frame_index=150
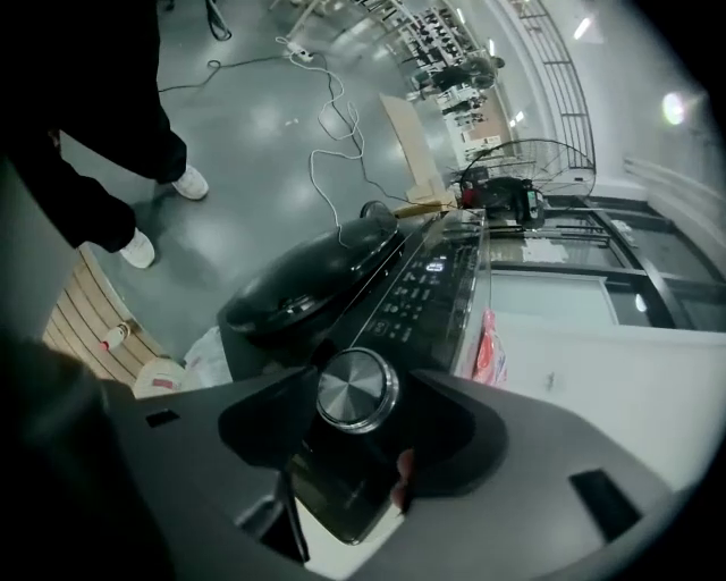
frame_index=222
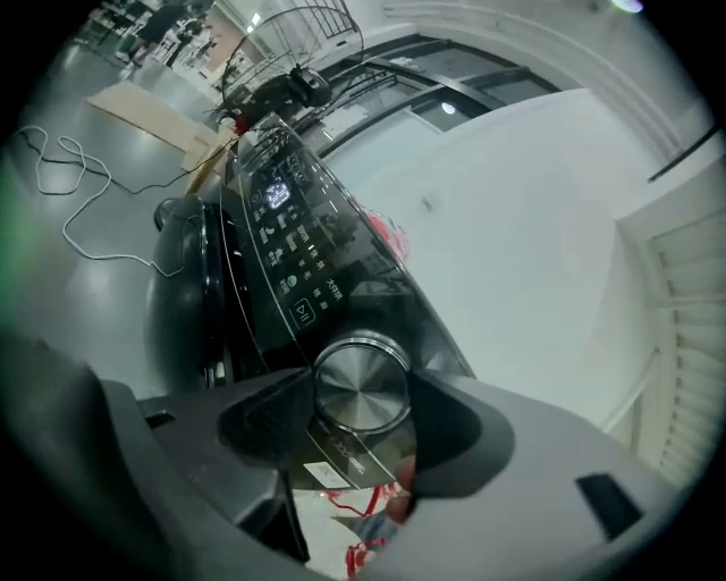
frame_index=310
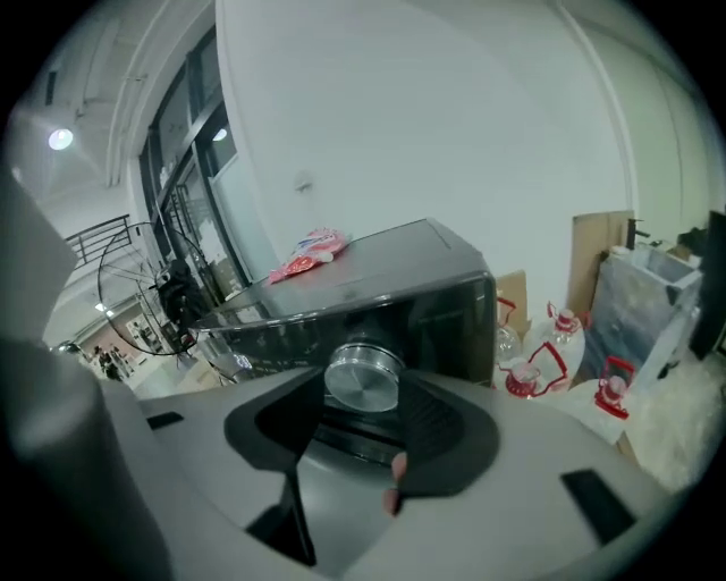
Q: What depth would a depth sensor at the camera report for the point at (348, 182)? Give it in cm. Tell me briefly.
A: About 74.4 cm from the camera.
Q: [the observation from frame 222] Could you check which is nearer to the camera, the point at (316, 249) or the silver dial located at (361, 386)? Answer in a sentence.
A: That's the silver dial located at (361, 386).
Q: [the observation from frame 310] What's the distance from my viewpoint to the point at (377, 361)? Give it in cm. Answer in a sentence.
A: It's 10.2 cm away.
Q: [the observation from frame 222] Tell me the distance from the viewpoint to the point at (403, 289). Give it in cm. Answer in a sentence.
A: That's 10.5 cm.
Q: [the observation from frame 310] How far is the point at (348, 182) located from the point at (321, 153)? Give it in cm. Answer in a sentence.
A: It comes to 21.0 cm.
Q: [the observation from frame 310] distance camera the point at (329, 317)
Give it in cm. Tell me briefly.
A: Roughly 11.0 cm.
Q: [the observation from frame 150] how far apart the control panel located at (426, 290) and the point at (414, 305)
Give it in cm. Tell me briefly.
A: Best guess: 2.7 cm.
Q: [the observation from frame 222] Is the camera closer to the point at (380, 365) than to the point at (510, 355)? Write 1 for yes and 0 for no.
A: 1
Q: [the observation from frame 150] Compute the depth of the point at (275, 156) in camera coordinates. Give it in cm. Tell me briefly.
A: About 72.2 cm.
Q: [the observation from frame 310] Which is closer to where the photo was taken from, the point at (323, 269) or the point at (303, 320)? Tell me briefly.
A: Looks like the point at (303, 320).
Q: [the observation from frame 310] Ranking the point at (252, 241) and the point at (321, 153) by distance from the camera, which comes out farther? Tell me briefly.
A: Looks like the point at (252, 241).
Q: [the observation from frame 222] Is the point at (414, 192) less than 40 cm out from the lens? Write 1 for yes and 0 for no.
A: 0
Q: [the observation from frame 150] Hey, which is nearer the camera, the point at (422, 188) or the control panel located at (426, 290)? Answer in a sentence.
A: The control panel located at (426, 290) is in front.
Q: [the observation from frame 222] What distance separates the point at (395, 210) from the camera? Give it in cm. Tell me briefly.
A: Depth: 90.4 cm.
